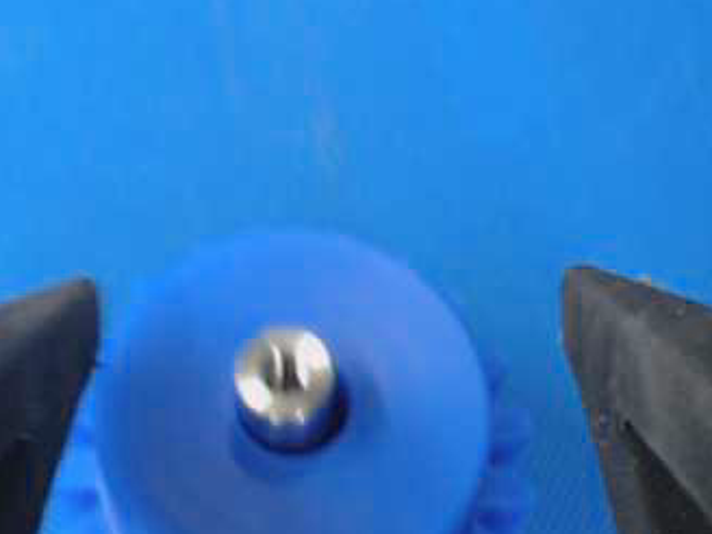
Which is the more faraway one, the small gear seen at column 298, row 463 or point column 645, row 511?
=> small gear seen at column 298, row 463
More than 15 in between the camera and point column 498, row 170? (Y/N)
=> N
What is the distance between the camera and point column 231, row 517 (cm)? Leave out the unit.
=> 16.1
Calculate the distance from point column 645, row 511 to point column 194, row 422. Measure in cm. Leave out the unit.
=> 5.8
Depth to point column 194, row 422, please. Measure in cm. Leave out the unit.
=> 16.7
